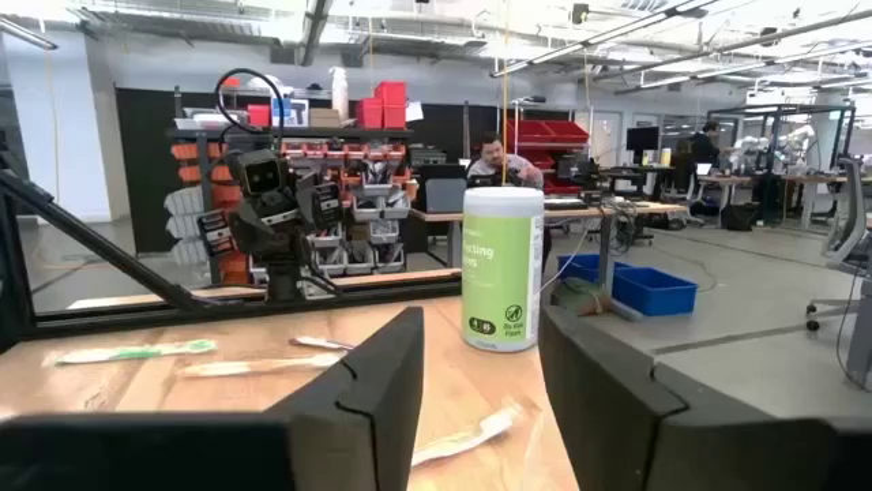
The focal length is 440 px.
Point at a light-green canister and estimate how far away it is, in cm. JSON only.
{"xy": [503, 268], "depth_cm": 56.4}
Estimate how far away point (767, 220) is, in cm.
560.1
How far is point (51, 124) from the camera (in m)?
4.32
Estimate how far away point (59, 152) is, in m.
4.39
